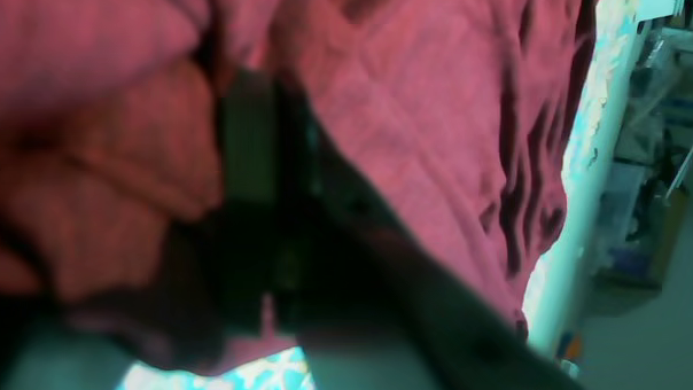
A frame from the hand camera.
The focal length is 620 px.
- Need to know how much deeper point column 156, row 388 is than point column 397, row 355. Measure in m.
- 0.063 metres
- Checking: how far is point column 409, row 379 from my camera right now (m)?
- 0.070 metres
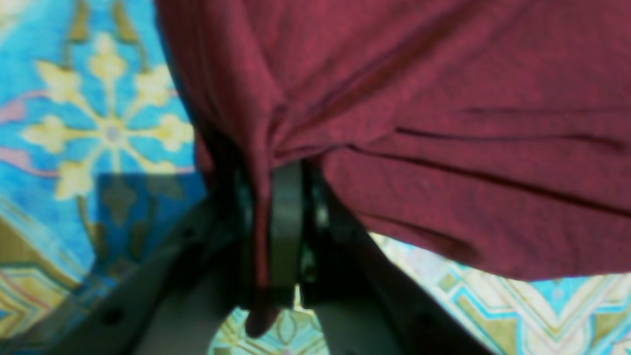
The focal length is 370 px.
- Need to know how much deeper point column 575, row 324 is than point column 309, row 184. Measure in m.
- 0.071 metres
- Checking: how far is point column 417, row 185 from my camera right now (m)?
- 0.141 metres
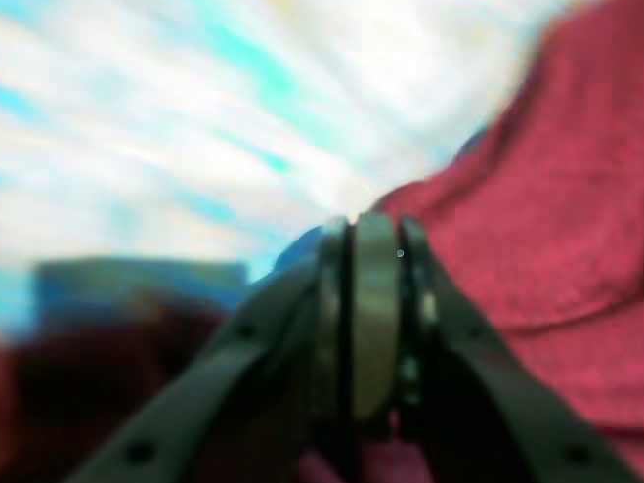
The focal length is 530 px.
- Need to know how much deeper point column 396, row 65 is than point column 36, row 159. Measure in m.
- 0.024 metres
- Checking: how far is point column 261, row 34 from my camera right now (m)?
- 0.131 metres
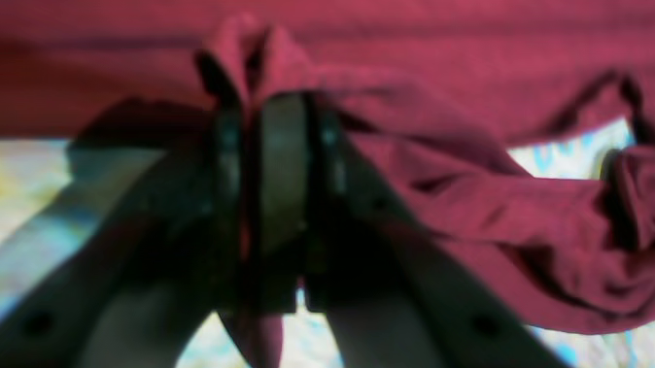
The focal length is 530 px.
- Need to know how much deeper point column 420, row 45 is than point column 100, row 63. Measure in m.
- 0.063 metres
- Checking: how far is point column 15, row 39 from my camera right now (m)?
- 0.146 metres
